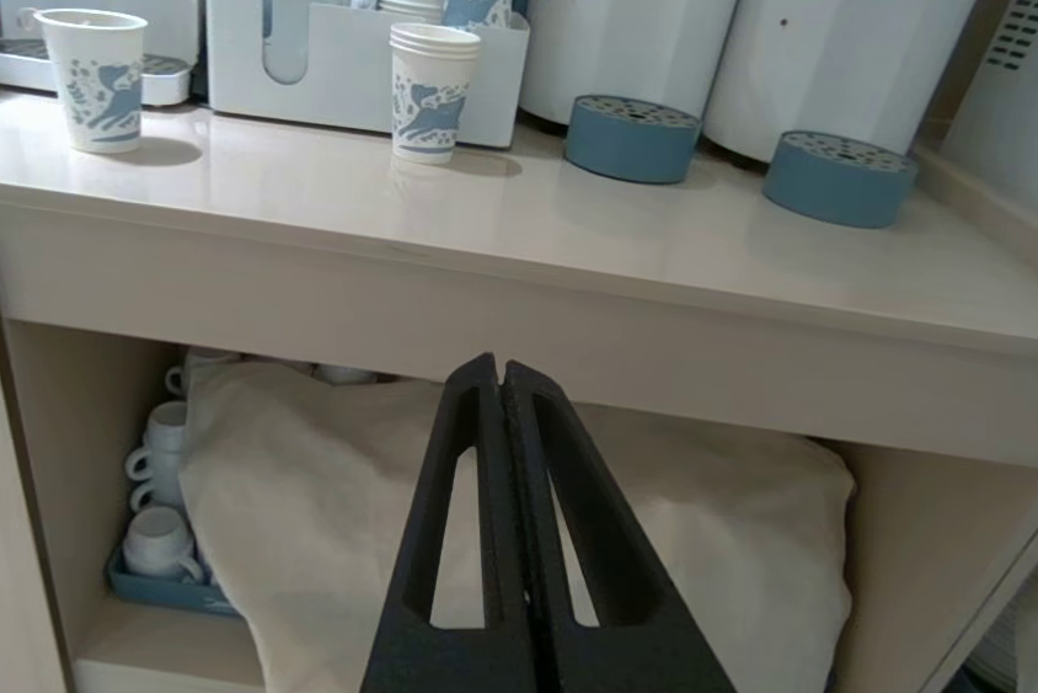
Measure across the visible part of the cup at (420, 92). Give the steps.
Real size ≈ 6.0 cm
Opposite edges: (392, 92), (466, 92)
Apparent size = 466 - 392 = 74 px
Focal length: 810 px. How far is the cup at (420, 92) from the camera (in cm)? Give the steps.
Distance = focal length * real size / apparent size = 810 * 6.0 / 74 = 65.7 cm
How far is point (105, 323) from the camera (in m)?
0.587
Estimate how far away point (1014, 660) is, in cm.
84.1
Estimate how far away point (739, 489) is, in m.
0.822
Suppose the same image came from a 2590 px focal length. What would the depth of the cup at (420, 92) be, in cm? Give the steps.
Distance = focal length * real size / apparent size = 2590 * 6.0 / 74 = 210.0 cm
